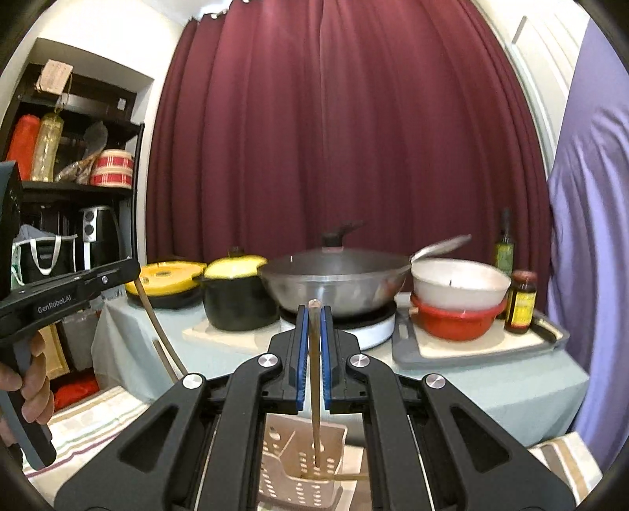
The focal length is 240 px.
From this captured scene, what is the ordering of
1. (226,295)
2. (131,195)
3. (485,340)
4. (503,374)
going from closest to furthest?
(503,374) < (485,340) < (226,295) < (131,195)

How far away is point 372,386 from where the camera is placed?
0.209 ft

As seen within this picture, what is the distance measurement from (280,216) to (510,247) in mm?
794

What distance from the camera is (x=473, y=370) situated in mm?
330

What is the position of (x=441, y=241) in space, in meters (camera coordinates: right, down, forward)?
(0.435, -0.042, 0.754)

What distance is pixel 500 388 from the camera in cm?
27.1

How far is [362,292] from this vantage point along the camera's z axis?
15.52 inches

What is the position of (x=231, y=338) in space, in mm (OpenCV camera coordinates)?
(-201, 203, 533)

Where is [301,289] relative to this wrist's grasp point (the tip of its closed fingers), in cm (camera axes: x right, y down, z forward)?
(-2.4, 2.3, 27.6)

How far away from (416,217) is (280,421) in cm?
74.7

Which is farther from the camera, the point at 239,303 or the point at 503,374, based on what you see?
the point at 239,303

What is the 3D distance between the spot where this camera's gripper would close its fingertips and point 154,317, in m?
0.190

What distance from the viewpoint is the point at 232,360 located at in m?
0.459

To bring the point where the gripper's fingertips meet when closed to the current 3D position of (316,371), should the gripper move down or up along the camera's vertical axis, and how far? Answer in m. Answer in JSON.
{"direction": "down", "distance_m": 0.028}

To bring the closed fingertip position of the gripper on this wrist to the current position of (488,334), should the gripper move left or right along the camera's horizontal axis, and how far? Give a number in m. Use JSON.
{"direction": "right", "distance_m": 0.369}

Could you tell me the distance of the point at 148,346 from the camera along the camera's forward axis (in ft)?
1.609

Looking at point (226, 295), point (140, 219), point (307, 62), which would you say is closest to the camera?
point (226, 295)

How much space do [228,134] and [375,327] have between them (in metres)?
0.985

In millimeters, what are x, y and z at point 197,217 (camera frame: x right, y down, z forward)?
(-560, -172, 1047)

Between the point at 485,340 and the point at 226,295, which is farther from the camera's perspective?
the point at 226,295

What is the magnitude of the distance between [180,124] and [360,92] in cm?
90.5

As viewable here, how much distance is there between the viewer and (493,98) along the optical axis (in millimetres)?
512

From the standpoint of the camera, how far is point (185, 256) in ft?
3.497

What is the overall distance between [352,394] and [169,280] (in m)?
0.754

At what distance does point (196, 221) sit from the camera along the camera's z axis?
1.047m

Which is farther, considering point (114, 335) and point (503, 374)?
point (114, 335)

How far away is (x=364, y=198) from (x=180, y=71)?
1.314 meters
